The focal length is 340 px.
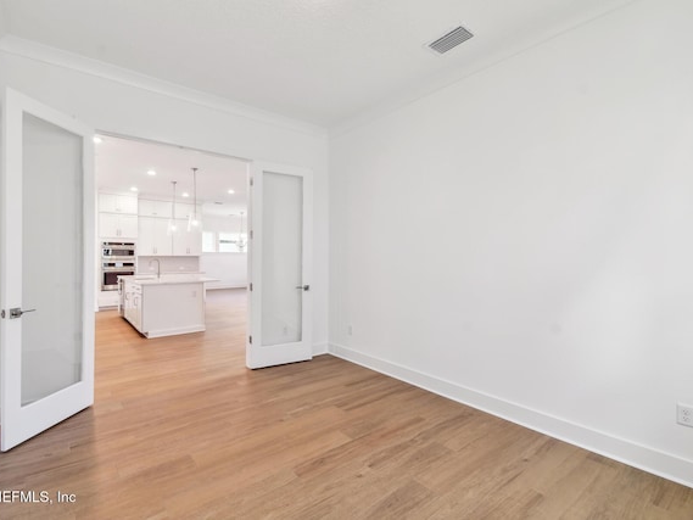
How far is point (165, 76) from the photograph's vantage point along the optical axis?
328cm

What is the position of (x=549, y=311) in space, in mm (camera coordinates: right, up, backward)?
(1565, -395, -2733)

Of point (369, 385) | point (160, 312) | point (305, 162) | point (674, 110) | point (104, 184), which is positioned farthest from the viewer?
point (104, 184)

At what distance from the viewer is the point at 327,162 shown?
15.9 ft

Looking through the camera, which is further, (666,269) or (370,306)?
(370,306)

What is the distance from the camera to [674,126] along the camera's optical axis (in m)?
2.21

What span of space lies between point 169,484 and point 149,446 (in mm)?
528

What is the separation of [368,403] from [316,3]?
323 cm

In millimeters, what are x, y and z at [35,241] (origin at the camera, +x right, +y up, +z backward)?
(-2481, 145, -2649)

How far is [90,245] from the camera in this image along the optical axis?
293 centimetres

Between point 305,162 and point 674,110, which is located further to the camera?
point 305,162

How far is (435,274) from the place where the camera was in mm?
3527

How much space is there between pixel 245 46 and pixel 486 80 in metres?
2.11

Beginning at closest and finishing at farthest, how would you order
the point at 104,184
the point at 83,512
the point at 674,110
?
1. the point at 83,512
2. the point at 674,110
3. the point at 104,184

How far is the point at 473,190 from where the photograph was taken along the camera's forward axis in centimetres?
320

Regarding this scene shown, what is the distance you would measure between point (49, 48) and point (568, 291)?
181 inches

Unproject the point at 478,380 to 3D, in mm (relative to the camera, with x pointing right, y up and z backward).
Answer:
(1181, -1089, -3168)

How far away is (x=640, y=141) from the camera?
2.33 metres

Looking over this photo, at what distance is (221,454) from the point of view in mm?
2309

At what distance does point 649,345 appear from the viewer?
2301 millimetres

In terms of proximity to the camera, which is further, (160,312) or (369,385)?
(160,312)

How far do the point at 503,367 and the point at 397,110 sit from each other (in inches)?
112

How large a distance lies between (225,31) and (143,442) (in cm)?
315
